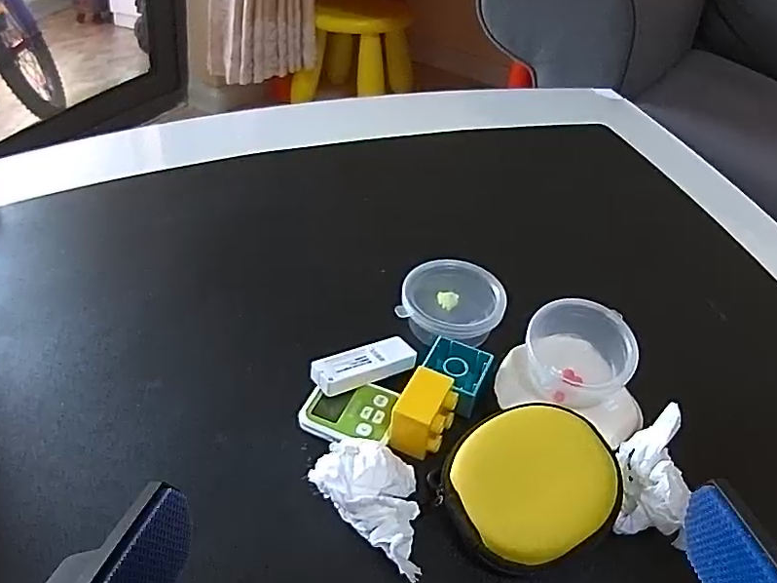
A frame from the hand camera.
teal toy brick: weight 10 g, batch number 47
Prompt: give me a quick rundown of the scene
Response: A black tabletop with a pale border has a small cluster of items on it, including toy bricks, clear plastic tubs, crumpled tissues, a round yellow case and a small green and white device. Behind it there's a yellow stool, a grey sofa and part of a bike wheel. Two blue gripper fingers show at the bottom corners.

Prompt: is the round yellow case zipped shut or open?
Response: The round yellow case is shut.

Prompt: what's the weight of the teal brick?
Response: The teal brick weighs 10 g.

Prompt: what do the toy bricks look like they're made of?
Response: Hard plastic

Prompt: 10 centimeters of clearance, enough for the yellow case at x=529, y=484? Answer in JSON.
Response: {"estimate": true}

